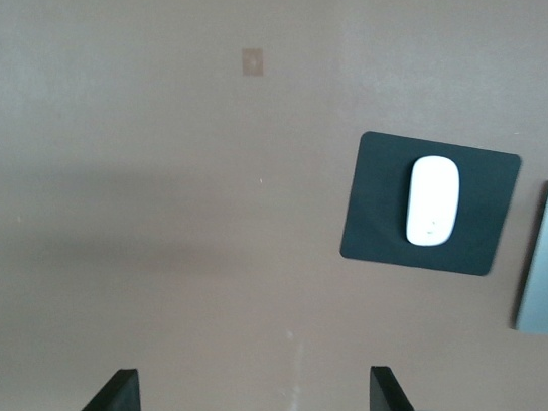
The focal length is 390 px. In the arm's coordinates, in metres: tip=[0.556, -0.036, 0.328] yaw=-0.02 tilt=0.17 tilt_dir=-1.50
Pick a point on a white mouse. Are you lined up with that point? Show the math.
White mouse: at (433, 199)
Where the gripper would land: (268, 207)
Error right in the picture ≈ 0.201 m
Error up in the picture ≈ 0.009 m
Picture right, in the arm's axes = (cos(yaw), sin(yaw)) = (cos(-0.02), sin(-0.02)) = (1.000, -0.020)
Picture up, in the arm's axes = (-sin(yaw), cos(yaw)) = (0.020, 1.000)
Move = error right × picture right + error up × picture up = 0.201 × (1.000, -0.020) + 0.009 × (0.020, 1.000) = (0.201, 0.005) m
Goal = tip + move = (0.556, -0.036) + (0.201, 0.005) = (0.757, -0.031) m
Distance to move = √(0.201² + 0.005²) = 0.201 m
Lined up (within 0.02 m)? 0.201 ≥ 0.02, so no
